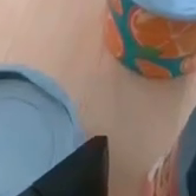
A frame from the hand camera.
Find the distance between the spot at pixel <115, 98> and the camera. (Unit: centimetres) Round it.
Around 20 centimetres.
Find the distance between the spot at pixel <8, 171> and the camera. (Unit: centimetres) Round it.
Around 16 centimetres.
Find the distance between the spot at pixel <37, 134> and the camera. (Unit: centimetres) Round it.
Around 16 centimetres.
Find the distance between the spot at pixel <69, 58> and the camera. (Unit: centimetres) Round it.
Around 20 centimetres.
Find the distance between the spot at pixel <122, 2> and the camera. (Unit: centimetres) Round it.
Around 16 centimetres.
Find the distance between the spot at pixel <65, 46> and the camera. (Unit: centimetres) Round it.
Around 21 centimetres.
